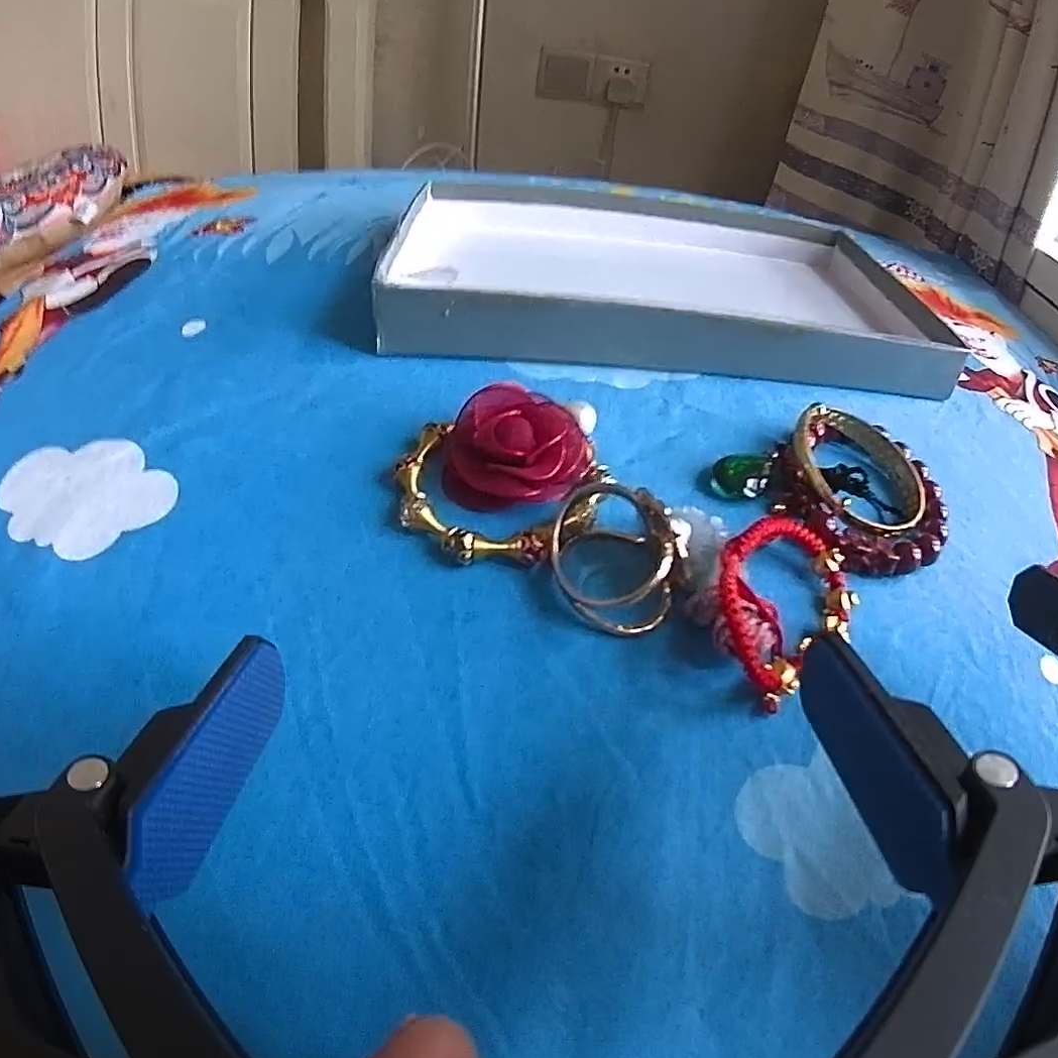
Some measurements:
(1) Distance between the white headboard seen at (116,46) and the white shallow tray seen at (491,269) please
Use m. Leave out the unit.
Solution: 1.013
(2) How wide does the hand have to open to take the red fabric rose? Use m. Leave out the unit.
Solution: 0.046
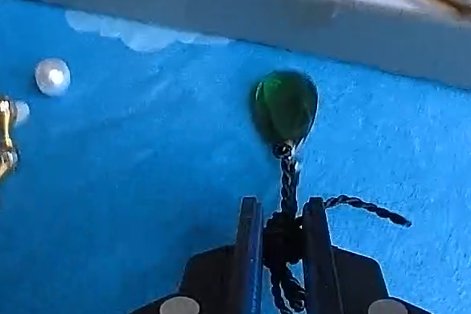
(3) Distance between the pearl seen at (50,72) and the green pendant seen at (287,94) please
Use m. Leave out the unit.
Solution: 0.091
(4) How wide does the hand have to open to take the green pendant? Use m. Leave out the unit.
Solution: 0.022
